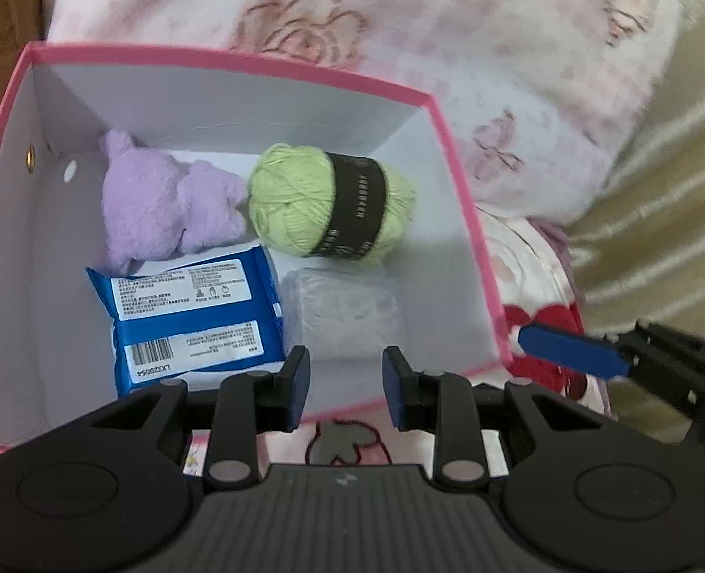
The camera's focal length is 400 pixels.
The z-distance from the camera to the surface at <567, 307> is 0.450 meters.
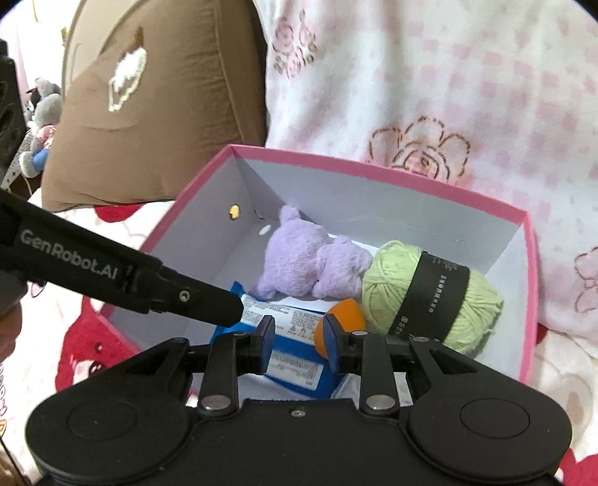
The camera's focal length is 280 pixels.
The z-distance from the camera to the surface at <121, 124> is 0.329 meters.
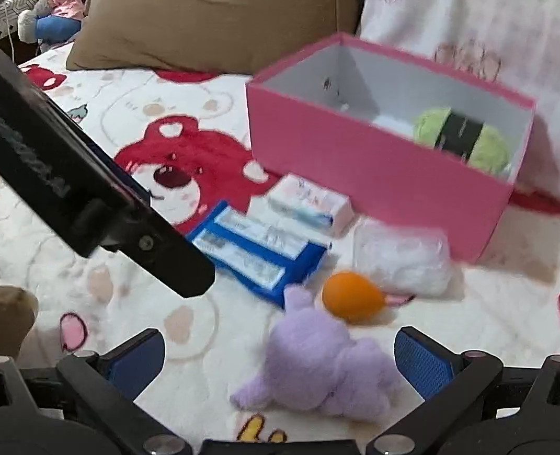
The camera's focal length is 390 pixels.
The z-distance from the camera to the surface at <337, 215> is 0.388 meters.
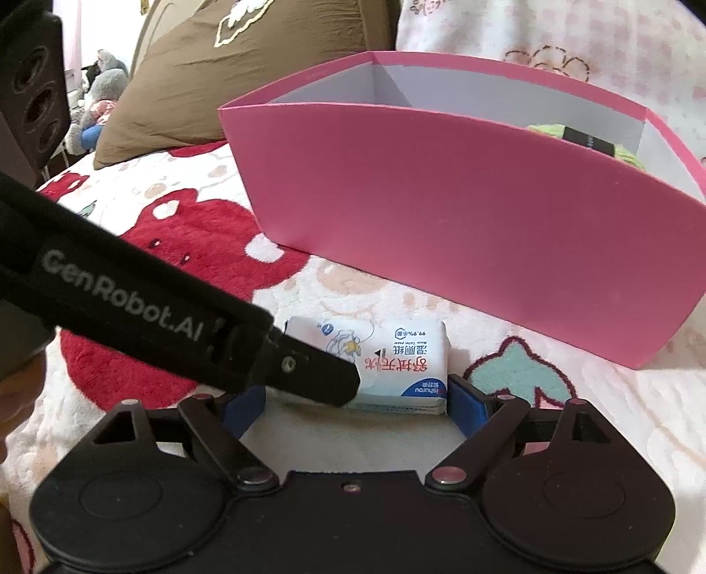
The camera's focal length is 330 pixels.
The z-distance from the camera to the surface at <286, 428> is 0.145 meters.
